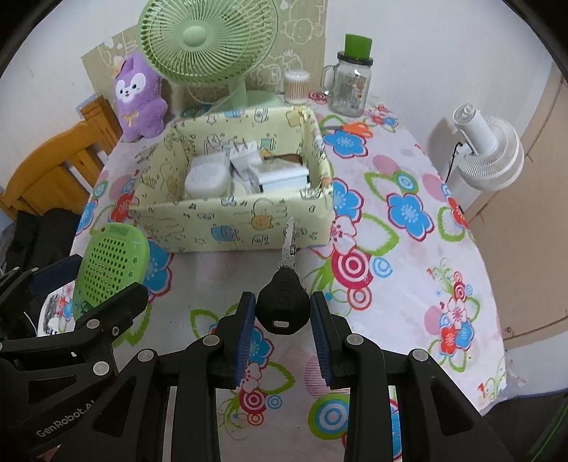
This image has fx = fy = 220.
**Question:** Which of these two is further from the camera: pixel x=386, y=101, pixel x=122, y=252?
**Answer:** pixel x=386, y=101

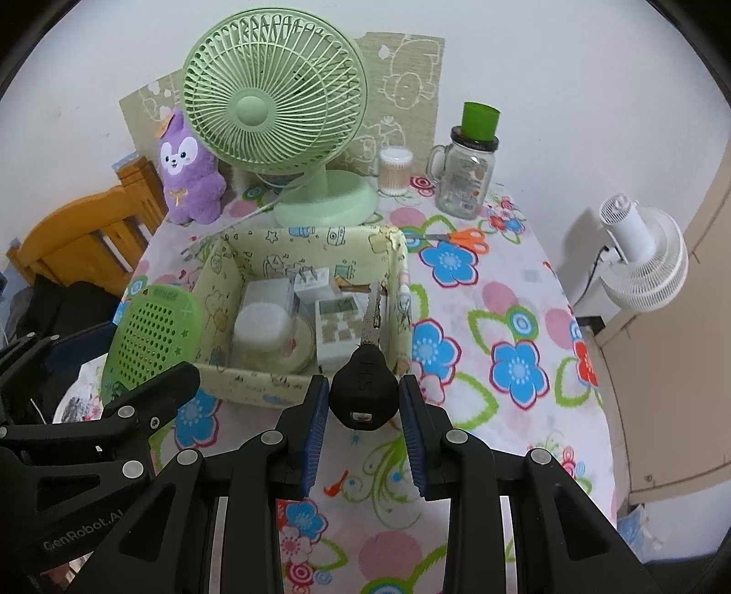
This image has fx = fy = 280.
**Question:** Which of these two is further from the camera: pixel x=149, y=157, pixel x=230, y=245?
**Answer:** pixel x=149, y=157

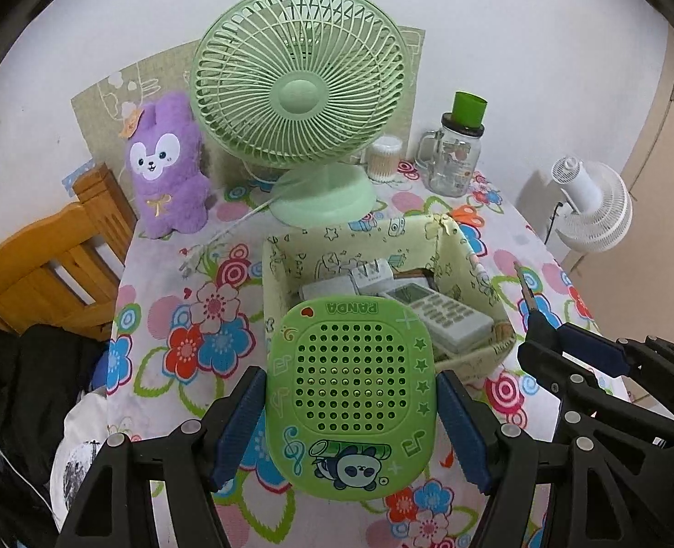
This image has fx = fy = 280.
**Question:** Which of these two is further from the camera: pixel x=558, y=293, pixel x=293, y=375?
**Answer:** pixel x=558, y=293

